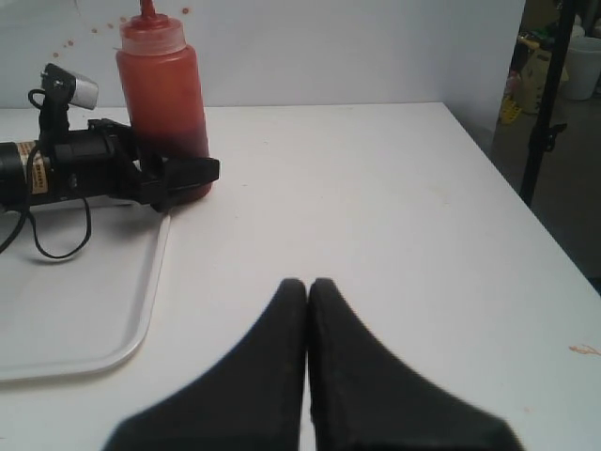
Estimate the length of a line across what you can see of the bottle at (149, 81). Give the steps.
Actual size ≈ 6.9 cm
Edge pixels: (122, 85), (199, 74)
Size in pixels = √((199 − 122)² + (85 − 74)²) = 78 px
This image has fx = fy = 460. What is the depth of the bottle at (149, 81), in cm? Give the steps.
Depth = focal length × actual size / size in pixels = 460 × 6.9 / 78 = 40.7 cm
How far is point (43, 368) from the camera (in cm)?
30.5
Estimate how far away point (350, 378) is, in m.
0.071
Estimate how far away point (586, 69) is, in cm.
285.5
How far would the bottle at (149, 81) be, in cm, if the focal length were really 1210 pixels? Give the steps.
Depth = focal length × actual size / size in pixels = 1210 × 6.9 / 78 = 107.0 cm
